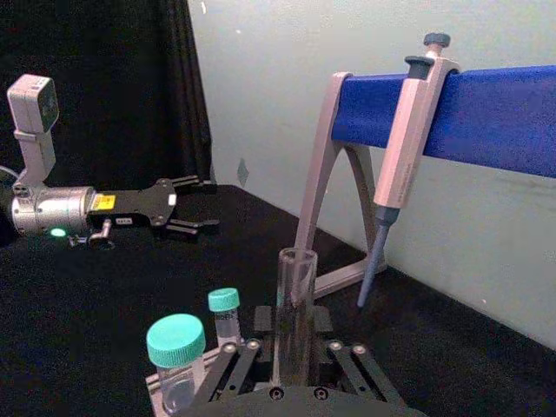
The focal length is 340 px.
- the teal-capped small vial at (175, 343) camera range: 20.1 cm.
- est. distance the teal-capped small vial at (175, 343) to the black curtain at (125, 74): 91.9 cm.
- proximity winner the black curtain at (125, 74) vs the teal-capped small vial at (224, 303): The teal-capped small vial.
